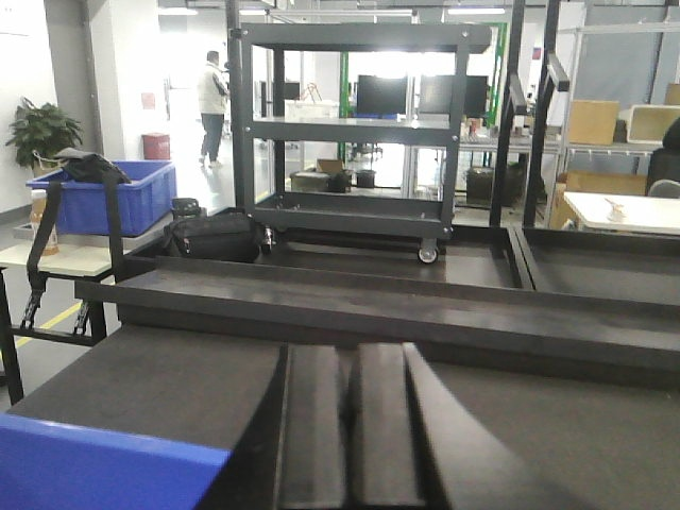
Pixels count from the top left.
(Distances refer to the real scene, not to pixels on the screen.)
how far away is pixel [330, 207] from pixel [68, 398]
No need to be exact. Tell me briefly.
The distance separating pixel [68, 398] and pixel [330, 207] is roughly 1.3 meters.

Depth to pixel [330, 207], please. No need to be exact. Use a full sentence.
From the look of it, pixel [330, 207] is 2.0 meters from the camera.

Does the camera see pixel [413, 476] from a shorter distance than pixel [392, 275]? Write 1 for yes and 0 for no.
1

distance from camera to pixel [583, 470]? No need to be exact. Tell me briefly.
The distance from the camera to pixel [583, 470] is 0.7 meters.

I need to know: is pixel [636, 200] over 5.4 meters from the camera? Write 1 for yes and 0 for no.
0

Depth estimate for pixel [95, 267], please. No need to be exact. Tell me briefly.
The distance from the camera to pixel [95, 267] is 1.5 meters.

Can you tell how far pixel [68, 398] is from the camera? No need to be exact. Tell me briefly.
Pixel [68, 398] lies at roughly 0.9 meters from the camera.

